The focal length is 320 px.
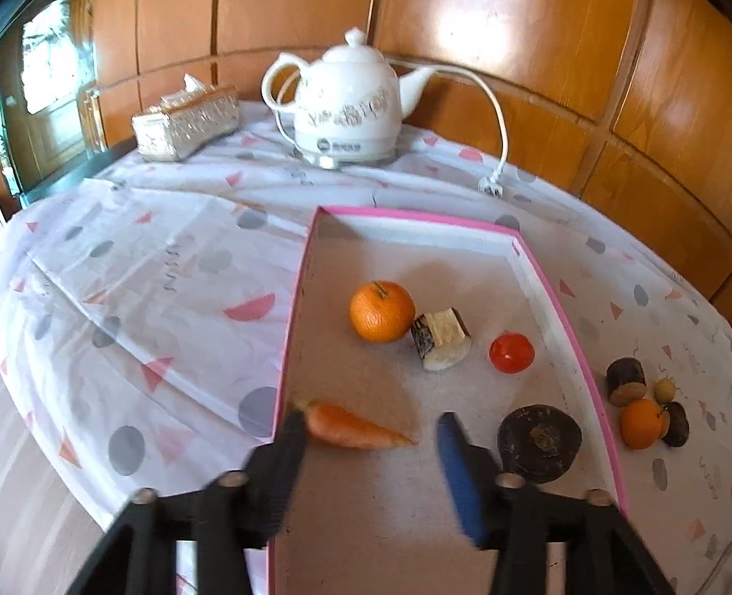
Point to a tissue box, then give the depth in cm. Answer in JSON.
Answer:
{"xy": [185, 122], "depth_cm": 38.6}

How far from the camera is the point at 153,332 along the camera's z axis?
0.619 ft

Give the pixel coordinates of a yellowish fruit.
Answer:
(665,390)

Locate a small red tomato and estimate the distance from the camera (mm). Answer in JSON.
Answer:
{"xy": [511, 353], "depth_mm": 179}

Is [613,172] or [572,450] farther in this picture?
[613,172]

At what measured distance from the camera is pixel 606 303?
11.14 inches

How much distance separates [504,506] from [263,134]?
0.581 meters

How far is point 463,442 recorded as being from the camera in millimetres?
87

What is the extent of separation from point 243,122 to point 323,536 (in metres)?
0.654

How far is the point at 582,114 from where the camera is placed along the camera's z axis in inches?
12.99

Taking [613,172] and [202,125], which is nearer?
[613,172]

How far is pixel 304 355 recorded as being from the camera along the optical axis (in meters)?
0.188

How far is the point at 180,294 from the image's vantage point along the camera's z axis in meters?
0.218

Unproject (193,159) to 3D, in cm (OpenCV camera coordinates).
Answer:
(-27.4, -23.0, 41.7)

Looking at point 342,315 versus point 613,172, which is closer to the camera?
point 342,315

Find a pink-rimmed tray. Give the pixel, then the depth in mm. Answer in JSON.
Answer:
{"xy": [412, 216], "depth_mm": 271}

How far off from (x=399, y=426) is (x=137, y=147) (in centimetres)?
72.9

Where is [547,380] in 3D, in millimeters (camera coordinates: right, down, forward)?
(131, 56, 193)

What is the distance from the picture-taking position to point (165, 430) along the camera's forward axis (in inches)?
5.61

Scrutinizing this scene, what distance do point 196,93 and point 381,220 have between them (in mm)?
441

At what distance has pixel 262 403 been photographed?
16.4cm

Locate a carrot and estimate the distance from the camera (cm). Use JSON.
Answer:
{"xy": [354, 427], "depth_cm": 14.2}

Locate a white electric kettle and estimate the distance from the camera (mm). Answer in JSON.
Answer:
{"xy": [350, 107], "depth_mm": 337}
